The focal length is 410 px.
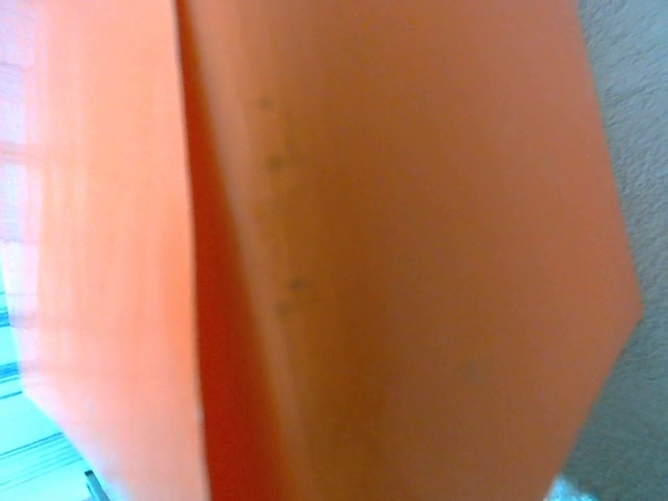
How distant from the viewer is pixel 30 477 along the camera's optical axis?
1.850 feet

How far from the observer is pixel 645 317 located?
0.067m

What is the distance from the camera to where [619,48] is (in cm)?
6.5

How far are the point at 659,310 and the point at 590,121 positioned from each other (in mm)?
33

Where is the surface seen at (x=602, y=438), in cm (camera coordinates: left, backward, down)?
(-4.9, -7.4, 3.5)

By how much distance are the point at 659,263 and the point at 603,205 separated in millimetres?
12

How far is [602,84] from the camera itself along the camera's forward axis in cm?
6.7

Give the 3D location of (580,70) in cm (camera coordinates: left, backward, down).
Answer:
(-4.1, -6.7, -2.9)

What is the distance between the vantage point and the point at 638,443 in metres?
0.070

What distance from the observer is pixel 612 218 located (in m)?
0.068

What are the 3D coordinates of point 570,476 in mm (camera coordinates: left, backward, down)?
(-47, -79, 44)

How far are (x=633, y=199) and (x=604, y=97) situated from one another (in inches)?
0.69

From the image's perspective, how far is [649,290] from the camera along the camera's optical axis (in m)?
0.066

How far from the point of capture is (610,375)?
0.072 m

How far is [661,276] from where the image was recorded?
6.5 cm

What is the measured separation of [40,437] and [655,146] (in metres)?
0.737

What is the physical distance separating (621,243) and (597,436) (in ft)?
0.118
